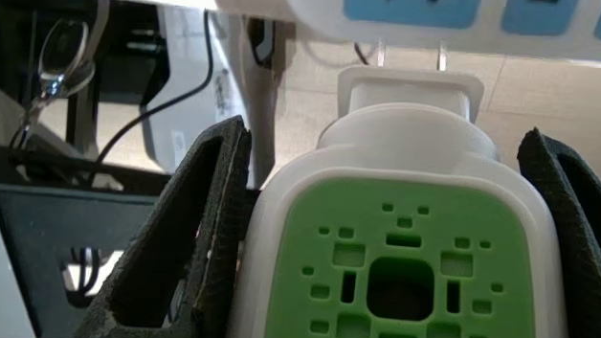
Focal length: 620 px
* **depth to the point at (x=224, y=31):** 0.728 m
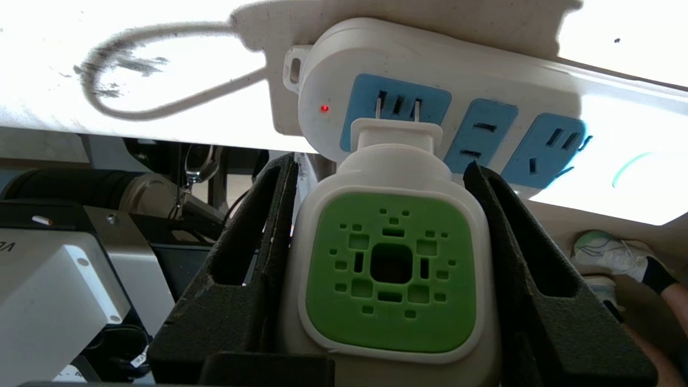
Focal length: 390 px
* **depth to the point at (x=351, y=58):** 0.127 m
